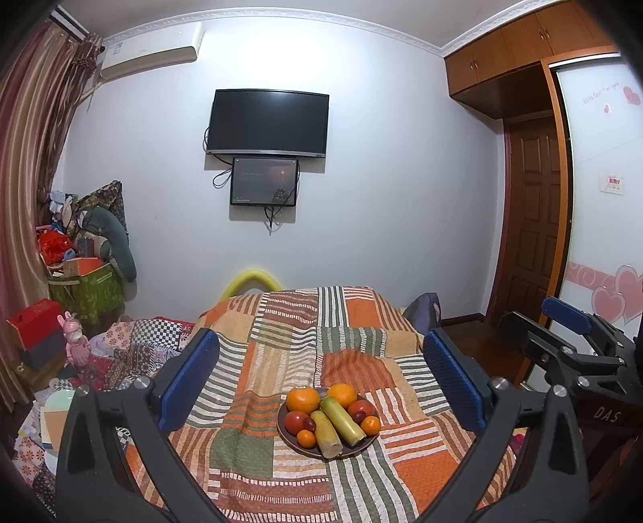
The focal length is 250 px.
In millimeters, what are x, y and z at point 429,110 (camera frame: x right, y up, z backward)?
(821, 1144, -1522)

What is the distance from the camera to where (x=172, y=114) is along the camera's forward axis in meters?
1.17

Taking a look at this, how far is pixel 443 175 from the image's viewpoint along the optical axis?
166.3 centimetres

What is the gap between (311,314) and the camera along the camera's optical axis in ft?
2.65

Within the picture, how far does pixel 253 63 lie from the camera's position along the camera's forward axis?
1204 millimetres

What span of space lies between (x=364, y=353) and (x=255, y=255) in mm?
1046

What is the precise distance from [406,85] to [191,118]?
1.53m

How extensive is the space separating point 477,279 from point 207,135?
2.44 m

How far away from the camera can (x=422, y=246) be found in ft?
5.75

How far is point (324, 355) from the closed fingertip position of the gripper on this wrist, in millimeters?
539

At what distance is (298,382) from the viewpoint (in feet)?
1.65

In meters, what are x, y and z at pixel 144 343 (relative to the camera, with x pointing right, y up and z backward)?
(-0.709, -0.336, -0.756)

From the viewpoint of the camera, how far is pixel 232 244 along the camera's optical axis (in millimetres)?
1461

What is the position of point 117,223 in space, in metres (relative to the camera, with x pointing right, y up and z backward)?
(-1.296, 0.227, -1.155)

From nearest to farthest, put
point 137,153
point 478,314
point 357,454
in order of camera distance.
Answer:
point 357,454 < point 137,153 < point 478,314

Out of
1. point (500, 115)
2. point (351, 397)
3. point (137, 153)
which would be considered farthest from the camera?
point (500, 115)

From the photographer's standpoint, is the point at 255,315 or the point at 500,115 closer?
the point at 255,315

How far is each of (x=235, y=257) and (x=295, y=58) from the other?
4.606 ft

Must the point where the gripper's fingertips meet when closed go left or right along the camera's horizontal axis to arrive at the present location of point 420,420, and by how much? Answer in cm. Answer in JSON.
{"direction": "right", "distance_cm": 19.7}

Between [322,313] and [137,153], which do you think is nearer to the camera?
[322,313]

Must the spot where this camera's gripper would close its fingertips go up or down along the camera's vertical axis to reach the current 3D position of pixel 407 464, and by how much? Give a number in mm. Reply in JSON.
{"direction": "down", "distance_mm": 300}

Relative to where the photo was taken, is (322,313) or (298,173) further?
(298,173)

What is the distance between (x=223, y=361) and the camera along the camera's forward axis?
53.2 cm

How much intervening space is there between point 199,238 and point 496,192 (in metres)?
2.48

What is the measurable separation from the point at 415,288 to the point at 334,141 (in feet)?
4.05

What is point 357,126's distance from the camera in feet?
4.77

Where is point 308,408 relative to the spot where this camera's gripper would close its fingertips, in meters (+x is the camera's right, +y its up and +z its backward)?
(-0.026, -0.241, -0.266)
